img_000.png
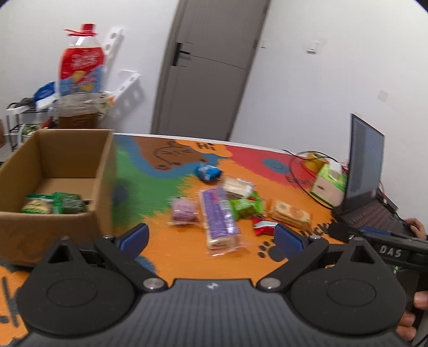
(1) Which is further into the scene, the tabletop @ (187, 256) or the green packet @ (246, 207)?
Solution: the green packet
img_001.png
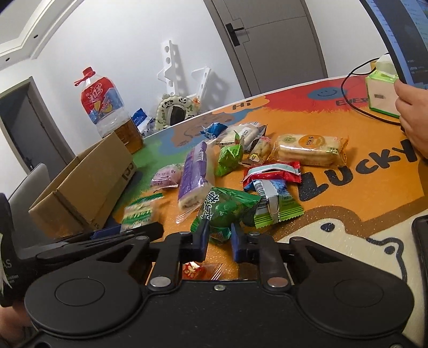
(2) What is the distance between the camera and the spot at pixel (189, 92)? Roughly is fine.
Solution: roughly 179 cm
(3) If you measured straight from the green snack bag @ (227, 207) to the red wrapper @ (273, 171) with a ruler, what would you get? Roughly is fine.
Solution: roughly 9 cm
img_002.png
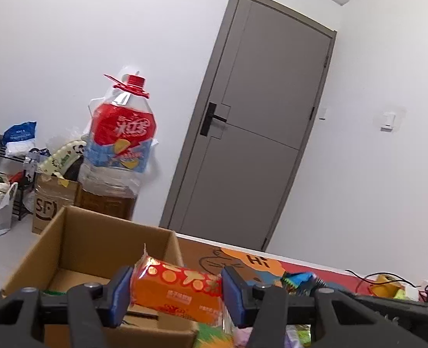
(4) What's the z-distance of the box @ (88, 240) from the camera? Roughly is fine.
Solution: roughly 35 cm
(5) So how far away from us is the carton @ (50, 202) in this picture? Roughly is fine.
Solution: roughly 153 cm
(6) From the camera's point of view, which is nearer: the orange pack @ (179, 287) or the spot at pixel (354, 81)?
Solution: the orange pack @ (179, 287)
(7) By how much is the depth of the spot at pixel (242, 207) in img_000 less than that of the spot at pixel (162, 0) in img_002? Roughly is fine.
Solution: 138 cm
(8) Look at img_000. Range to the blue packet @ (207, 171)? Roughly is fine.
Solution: roughly 39 cm
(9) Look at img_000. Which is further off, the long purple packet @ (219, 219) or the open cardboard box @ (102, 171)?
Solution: the long purple packet
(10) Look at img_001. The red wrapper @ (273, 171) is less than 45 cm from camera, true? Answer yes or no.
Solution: yes
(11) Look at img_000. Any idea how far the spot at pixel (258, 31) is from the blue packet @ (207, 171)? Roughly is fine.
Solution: roughly 193 cm
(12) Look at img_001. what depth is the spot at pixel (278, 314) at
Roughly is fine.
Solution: roughly 4 cm
